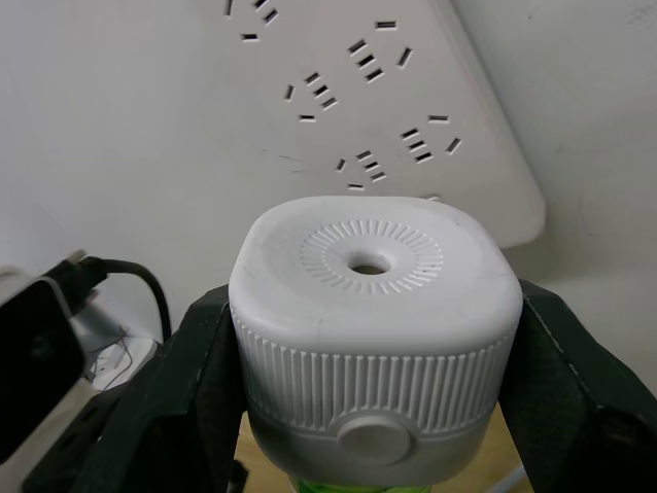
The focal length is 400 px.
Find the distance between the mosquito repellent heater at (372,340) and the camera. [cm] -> Approximately 6.3 cm.
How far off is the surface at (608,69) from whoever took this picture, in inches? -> Maybe 5.8 in.
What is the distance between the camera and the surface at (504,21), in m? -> It's about 0.151 m away.
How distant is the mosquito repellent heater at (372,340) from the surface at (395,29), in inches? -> 4.9 in or so.
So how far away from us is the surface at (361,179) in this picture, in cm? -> Estimated at 19.6 cm.
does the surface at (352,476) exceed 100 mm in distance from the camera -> Nope.
